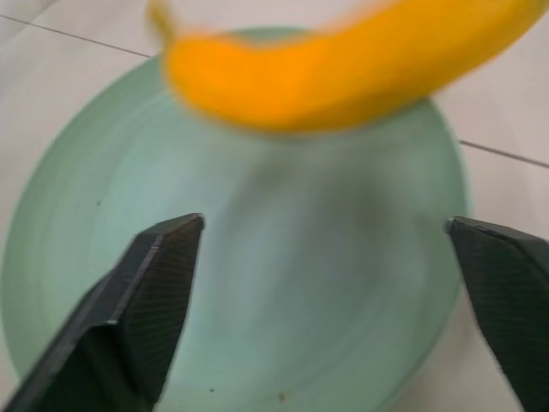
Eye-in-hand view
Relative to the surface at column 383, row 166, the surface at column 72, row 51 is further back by 12.7 centimeters.
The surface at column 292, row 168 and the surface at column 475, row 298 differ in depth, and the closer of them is the surface at column 475, row 298.
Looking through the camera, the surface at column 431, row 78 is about 11.2 centimeters away.
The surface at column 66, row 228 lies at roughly 17.5 centimeters from the camera.
